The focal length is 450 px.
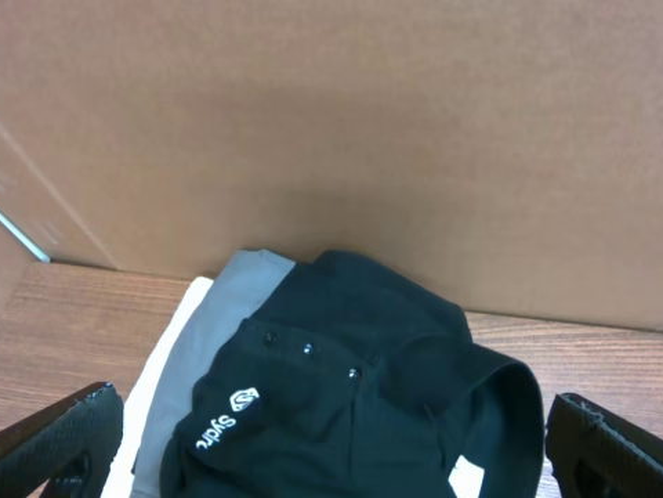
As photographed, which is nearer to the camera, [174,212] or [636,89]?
[636,89]

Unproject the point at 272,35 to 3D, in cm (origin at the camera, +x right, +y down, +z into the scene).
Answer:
(-3.5, -12.9, 27.0)

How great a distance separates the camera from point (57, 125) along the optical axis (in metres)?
0.363

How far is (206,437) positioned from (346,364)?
11.2cm

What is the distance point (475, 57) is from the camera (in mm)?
265

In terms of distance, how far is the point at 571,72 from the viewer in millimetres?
265

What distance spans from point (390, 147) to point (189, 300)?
0.986ft

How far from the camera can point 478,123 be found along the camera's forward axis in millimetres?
305

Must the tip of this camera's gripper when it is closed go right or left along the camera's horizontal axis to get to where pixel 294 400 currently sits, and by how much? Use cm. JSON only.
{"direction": "left", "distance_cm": 2.7}

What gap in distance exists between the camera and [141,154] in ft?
1.239

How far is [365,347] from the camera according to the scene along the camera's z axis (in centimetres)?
35.1

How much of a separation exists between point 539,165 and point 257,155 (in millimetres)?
216

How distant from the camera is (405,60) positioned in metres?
0.273

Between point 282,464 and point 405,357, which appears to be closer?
point 282,464

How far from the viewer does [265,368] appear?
13.59 inches

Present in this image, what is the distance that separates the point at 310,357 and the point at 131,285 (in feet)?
1.078

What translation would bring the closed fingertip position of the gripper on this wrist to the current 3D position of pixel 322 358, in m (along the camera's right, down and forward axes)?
(-0.007, 0.050, 0.250)

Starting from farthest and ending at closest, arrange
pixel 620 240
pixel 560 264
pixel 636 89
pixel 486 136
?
1. pixel 560 264
2. pixel 620 240
3. pixel 486 136
4. pixel 636 89

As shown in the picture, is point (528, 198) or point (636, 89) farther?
point (528, 198)

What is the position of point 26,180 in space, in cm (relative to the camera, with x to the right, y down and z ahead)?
(-29.7, -6.7, 43.8)

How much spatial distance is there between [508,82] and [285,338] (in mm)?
242

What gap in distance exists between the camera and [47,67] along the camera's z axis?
1.026 feet

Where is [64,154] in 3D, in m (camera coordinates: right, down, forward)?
(-0.234, -0.083, 0.393)

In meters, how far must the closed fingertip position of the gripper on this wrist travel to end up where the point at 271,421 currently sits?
0.243

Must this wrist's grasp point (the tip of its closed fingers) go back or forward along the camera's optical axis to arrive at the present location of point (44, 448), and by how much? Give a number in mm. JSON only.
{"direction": "back", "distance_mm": 23}

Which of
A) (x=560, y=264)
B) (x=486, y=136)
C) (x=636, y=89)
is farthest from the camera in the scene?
(x=560, y=264)

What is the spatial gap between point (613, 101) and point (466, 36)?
0.107m
